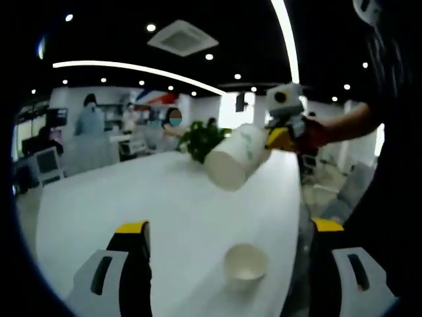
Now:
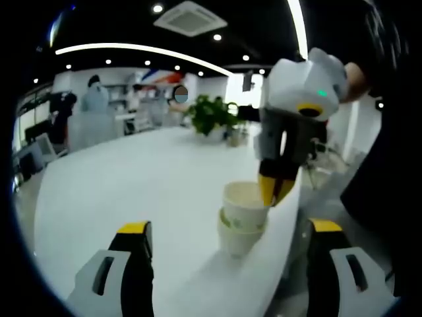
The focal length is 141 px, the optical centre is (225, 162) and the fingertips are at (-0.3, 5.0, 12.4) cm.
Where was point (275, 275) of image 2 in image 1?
[281, 289]
